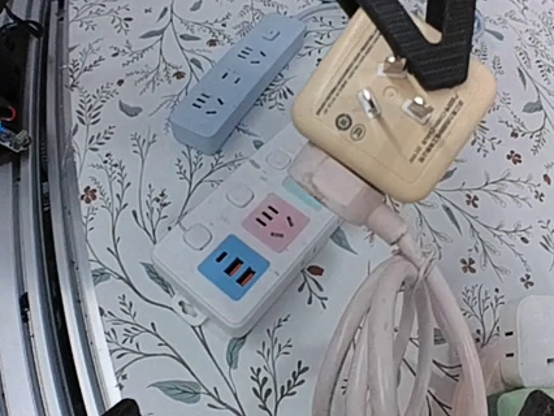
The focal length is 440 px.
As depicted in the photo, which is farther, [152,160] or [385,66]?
[152,160]

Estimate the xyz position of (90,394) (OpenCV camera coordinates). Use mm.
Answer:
(-127, 124, 263)

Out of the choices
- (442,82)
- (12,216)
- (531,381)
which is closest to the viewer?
(442,82)

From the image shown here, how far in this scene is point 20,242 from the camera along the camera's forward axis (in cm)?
30.4

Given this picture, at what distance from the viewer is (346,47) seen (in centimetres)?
13.9

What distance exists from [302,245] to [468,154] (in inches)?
7.70

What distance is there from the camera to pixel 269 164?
0.32m

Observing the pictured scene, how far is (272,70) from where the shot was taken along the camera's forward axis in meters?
0.38

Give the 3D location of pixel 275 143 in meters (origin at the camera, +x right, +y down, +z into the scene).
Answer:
(-0.002, -0.048, 0.327)

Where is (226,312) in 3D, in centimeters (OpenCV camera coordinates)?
(-3.0, 6.2, 26.0)

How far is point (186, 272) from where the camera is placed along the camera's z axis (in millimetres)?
270

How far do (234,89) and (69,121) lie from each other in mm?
154

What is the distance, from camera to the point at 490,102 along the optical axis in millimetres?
135

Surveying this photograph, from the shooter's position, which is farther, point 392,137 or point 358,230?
point 358,230

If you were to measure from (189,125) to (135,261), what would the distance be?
0.11 meters

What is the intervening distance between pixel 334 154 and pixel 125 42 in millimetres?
361

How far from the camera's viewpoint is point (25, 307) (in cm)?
28.1

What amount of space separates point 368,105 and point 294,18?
1.028 ft

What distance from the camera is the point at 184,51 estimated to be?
0.42 m

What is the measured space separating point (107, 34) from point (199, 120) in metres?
0.19

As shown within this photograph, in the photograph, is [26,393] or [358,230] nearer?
[26,393]

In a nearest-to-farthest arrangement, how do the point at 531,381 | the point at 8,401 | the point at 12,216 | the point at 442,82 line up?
the point at 442,82, the point at 531,381, the point at 8,401, the point at 12,216

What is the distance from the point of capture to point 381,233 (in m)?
0.16
